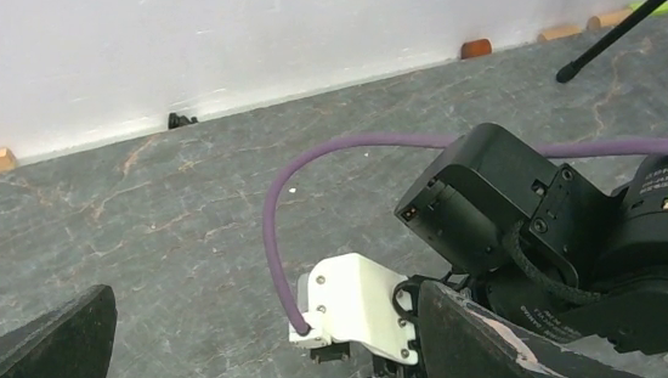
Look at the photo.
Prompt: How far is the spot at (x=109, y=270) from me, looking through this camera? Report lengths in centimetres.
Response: About 51.7 centimetres.

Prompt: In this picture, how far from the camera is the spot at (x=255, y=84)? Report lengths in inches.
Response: I'd say 27.3 inches.

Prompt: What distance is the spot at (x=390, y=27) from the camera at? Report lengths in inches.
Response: 27.5 inches.

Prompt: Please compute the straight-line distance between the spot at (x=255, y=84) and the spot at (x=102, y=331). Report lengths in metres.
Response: About 0.593 metres.

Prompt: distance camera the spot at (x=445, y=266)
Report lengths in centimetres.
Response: Close to 51.6 centimetres.

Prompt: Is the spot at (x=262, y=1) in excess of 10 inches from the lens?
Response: Yes

